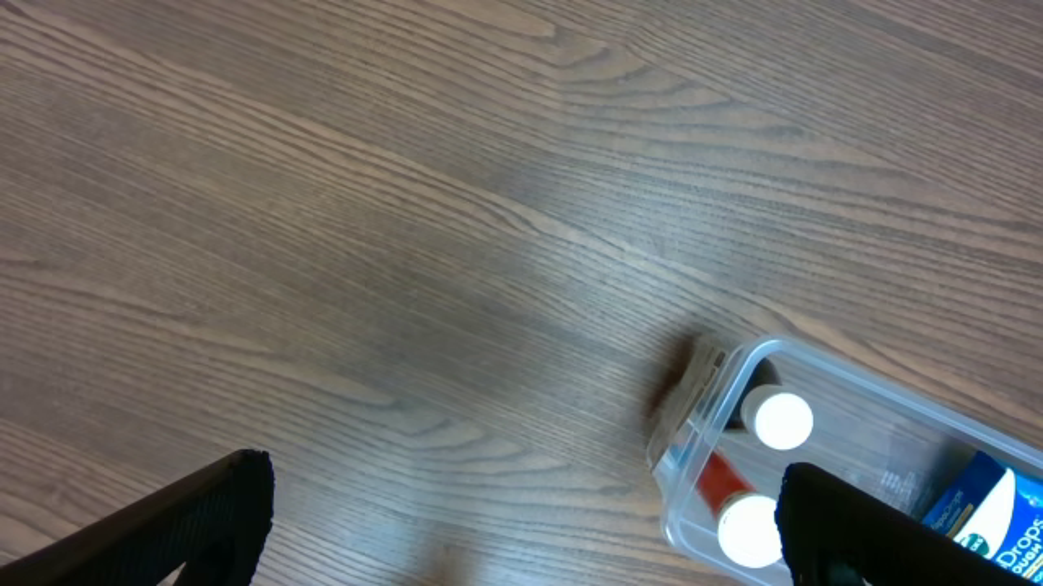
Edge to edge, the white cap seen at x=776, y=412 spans 3.4 centimetres.
